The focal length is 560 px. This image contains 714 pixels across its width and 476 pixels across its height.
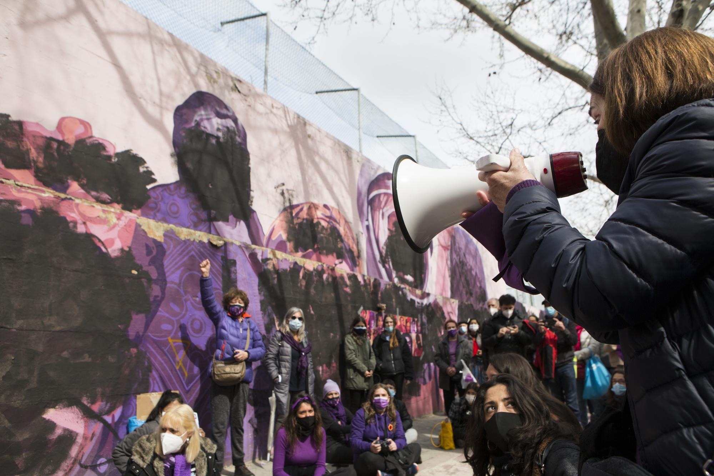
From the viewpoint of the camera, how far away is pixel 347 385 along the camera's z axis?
794 centimetres

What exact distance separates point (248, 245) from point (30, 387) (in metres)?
3.02

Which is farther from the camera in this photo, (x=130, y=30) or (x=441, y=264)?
(x=441, y=264)

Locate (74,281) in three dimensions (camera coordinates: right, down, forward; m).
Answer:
(-2.41, 0.37, 4.82)

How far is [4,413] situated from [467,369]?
5855mm

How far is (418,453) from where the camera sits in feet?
20.0

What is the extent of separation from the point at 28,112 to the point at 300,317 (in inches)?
141

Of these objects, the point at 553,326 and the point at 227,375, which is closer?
the point at 227,375

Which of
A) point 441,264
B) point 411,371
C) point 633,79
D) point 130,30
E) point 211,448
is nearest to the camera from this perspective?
point 633,79

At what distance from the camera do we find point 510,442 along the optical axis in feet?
7.91

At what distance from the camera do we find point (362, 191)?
10.2 metres

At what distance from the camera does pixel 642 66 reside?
1153 mm

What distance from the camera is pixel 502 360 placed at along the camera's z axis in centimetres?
368

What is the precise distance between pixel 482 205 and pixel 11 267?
4209 millimetres

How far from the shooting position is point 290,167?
815 cm

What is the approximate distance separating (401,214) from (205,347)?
4.90 metres

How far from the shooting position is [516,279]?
145cm

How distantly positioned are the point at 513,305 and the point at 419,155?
585 centimetres

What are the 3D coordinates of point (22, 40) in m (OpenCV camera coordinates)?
(-2.88, -1.70, 4.85)

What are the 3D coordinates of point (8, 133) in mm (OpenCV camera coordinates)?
(-2860, -862, 4629)

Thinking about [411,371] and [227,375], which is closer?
[227,375]

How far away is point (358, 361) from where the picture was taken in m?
7.95

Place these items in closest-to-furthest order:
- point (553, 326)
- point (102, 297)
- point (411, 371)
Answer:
point (102, 297)
point (553, 326)
point (411, 371)
